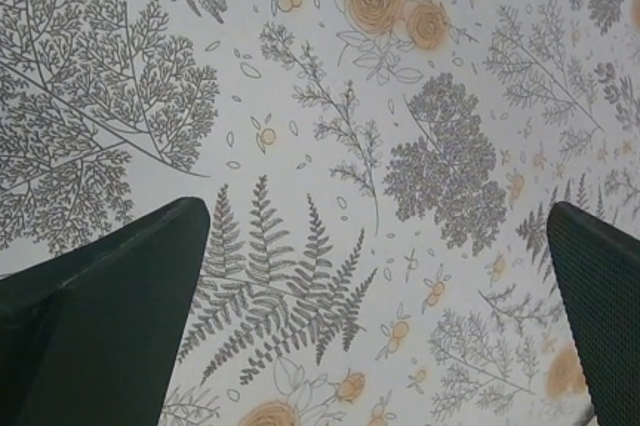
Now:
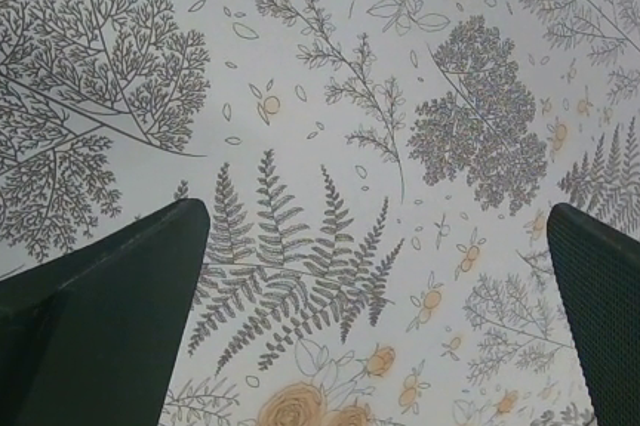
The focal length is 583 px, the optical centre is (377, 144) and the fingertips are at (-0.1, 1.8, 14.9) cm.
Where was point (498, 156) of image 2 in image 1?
[462, 199]
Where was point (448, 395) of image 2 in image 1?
out of view
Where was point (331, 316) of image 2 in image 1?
[309, 337]
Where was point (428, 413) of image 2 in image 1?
out of view
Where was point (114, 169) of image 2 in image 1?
[130, 181]
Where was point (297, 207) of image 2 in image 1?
[284, 230]
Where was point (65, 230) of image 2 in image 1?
[83, 232]
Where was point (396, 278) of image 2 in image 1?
[368, 306]
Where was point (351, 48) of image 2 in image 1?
[338, 92]
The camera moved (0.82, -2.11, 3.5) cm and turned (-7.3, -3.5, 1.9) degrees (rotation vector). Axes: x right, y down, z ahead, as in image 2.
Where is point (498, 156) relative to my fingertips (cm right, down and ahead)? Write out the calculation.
Same point in image 1: (462, 199)
Lens distortion: small
Corrected for the turn = (462, 199) rotated by (7.3, 3.5, -1.9) degrees = (499, 121)
Parallax in y = 121 - 156 = -35 px
Pixels from centre = 121 - 144 = -23 px
Depth = (focal length * move down - pixels from centre * move ahead) / parallax = (583 * (-2.11) - (-23) * 3.5) / (-35) = (-1230.13 - (-80.5)) / (-35) = -1149.63 / (-35) = 32.8 cm
Right of the camera = (x - centre x) * depth / focal length = (498 - 377) * 32.8 / 583 = 6.8 cm
Down from the camera = (y - centre y) * depth / focal length = (156 - 144) * 32.8 / 583 = 0.7 cm
From the fingertips = (right, down, depth) - fingertips = (6.8, 0.7, 32.8) - (-0.1, 1.8, 14.9) = (6.9, -1.1, 17.9) cm
Between the fingers? no
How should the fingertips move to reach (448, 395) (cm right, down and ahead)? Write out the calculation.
Same point in image 1: out of view, so can't triangulate
Depth by eye: about 35.9 cm
Right of the camera = (x - centre x) * depth / focal length = (448 - 377) * 35.9 / 583 = 4.4 cm
Down from the camera = (y - centre y) * depth / focal length = (395 - 144) * 35.9 / 583 = 15.5 cm
From the fingertips = (right, down, depth) - fingertips = (4.4, 15.5, 35.9) - (-0.1, 1.8, 14.9) = (4.5, 13.7, 21.0) cm
Between the fingers? no
